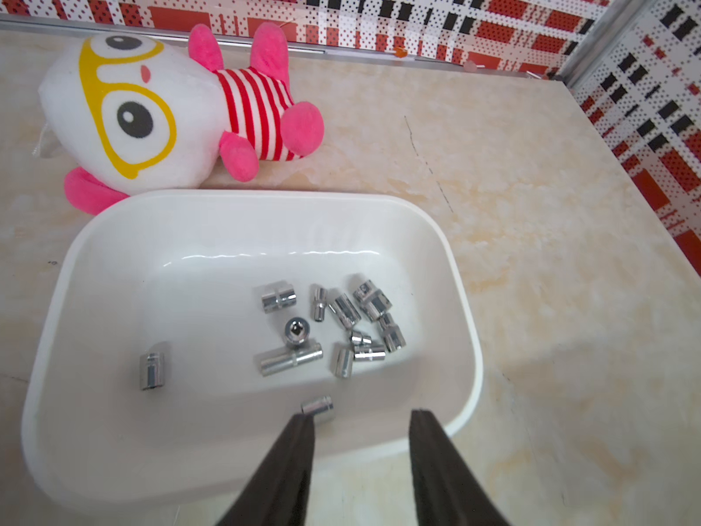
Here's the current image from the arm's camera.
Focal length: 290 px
(1) what is distance between the surface at 171,80 and the surface at 378,44
Measure in inches. Digits only.
Solution: 14.7
(2) What's the depth of the surface at 560,264 in this frame (inches)? Digits only.
Solution: 13.5
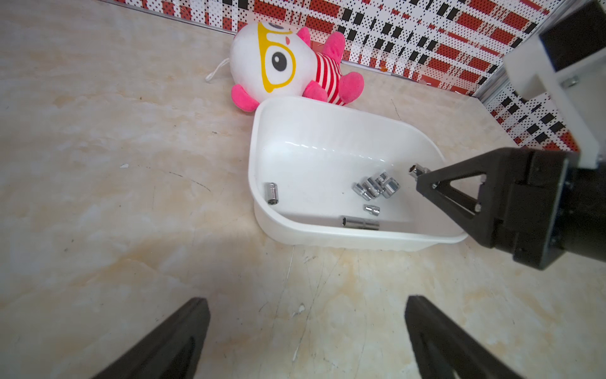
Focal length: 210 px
(3) what is distance between the surface at 188,175 and the surface at 209,195
Measure in inches. Digits only.
Solution: 1.3
(4) What's the depth of the surface at 528,102 in this frame (inches)? Digits only.
Solution: 23.4
